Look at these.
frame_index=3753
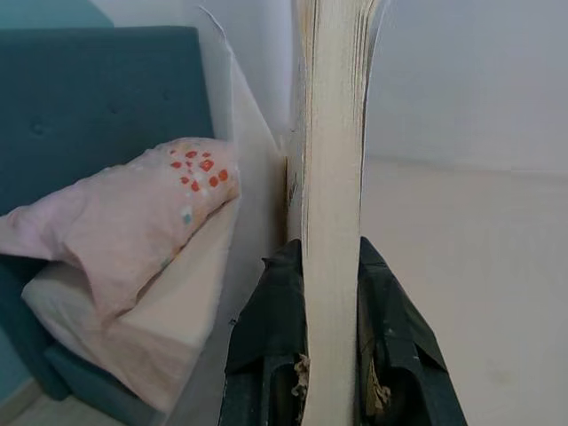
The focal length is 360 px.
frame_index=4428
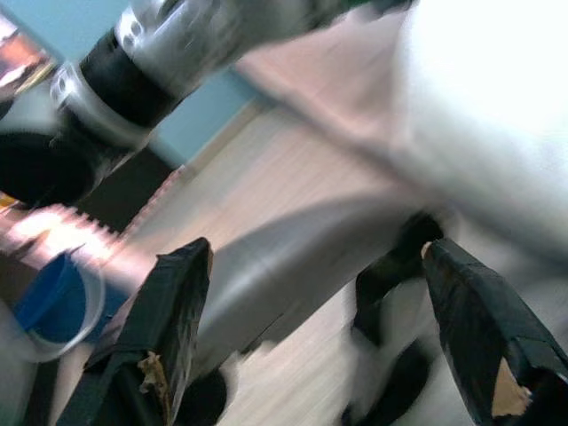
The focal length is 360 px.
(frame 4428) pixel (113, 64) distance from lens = 8.0 inches
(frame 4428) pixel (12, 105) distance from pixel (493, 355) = 10.0 inches
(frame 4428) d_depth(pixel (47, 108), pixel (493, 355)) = 5.3 inches
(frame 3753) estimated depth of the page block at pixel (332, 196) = 3.0 inches
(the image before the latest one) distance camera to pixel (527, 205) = 30.9 inches
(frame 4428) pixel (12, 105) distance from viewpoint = 8.0 inches
